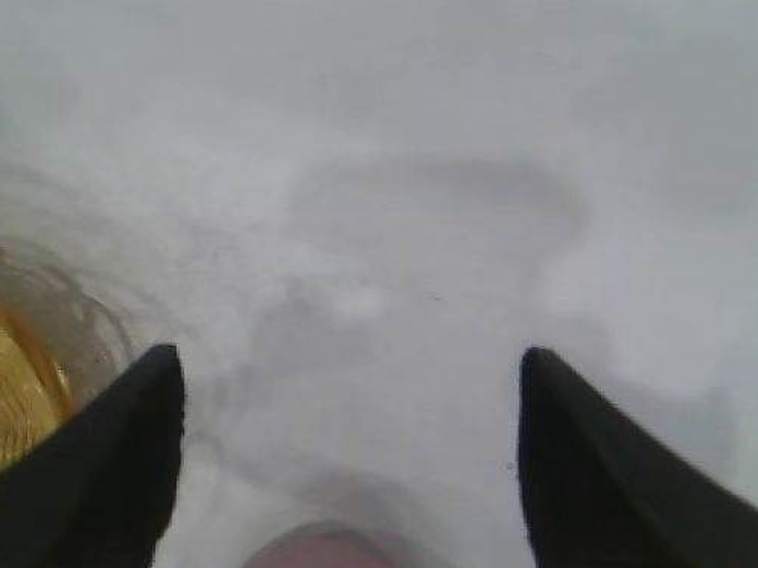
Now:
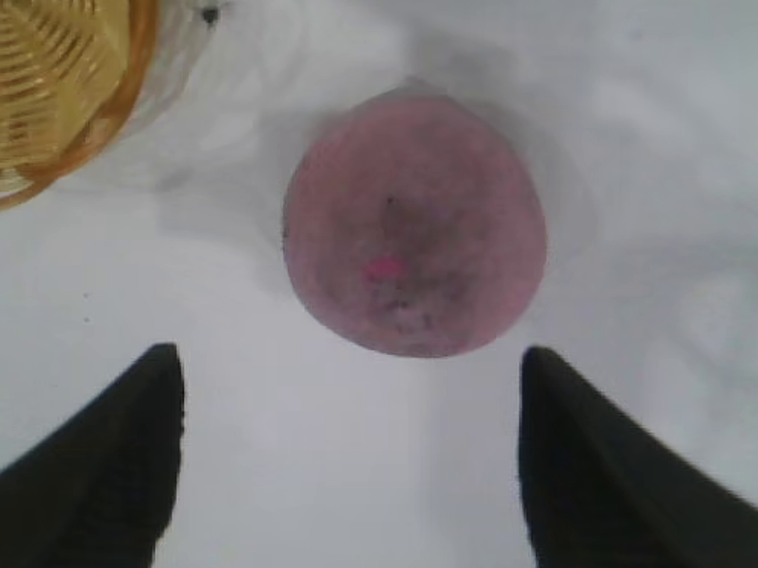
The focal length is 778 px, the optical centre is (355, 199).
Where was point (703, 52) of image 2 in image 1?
hidden
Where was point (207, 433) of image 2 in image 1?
out of view
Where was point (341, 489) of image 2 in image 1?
out of view
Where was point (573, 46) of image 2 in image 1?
[456, 471]
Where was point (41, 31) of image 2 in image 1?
out of view
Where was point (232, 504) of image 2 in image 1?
out of view
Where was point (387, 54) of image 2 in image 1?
[296, 486]
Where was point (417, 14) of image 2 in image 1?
[320, 449]
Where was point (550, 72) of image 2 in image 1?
[440, 496]
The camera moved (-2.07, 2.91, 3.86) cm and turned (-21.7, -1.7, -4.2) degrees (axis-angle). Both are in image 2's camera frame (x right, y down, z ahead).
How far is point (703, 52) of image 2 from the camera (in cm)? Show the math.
In image 1: hidden, so can't triangulate
Depth ≈ 18.4 cm
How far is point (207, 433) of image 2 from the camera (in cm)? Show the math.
In image 1: out of view, so can't triangulate
Depth ≈ 23.8 cm
